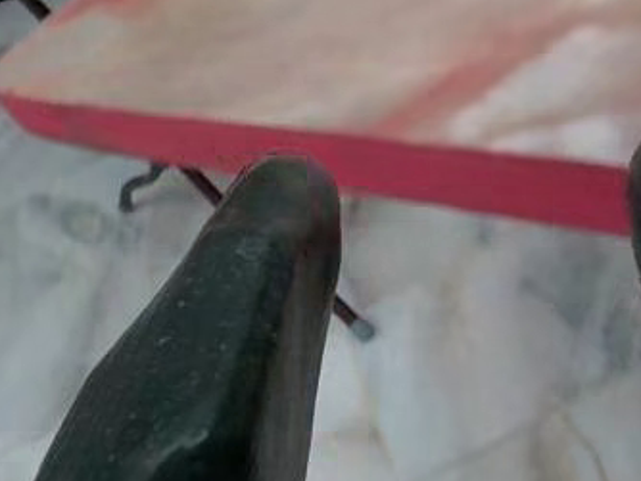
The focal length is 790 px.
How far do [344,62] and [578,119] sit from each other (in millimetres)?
64

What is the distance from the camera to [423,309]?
111.0cm

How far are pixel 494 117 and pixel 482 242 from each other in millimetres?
1028

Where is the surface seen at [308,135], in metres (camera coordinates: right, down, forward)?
(-0.003, -0.023, 0.167)

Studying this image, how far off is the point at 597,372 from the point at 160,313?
93.7 centimetres

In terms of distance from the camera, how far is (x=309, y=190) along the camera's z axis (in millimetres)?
90

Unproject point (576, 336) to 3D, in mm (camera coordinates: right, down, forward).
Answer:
(324, 123, 970)

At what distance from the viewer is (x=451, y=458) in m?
0.92

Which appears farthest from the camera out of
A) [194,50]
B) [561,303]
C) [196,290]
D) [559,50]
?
[561,303]

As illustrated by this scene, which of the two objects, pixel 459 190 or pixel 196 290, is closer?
pixel 196 290

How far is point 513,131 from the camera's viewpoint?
137mm

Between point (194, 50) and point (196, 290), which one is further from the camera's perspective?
point (194, 50)

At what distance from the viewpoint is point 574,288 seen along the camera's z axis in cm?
102.4

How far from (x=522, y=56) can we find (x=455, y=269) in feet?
3.28

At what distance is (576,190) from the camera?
13.1cm

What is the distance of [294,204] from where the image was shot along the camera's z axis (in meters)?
0.08

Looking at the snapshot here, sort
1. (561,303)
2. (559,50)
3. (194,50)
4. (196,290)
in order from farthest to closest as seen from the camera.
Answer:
(561,303)
(194,50)
(559,50)
(196,290)

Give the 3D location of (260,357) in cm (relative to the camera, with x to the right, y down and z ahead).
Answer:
(-0.5, 0.9, 6.6)

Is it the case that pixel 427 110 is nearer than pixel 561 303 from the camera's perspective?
Yes

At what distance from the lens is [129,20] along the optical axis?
0.25 metres

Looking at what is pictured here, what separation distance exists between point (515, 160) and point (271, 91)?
0.227ft

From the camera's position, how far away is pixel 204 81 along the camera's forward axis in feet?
0.66

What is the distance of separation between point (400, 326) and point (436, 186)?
968mm
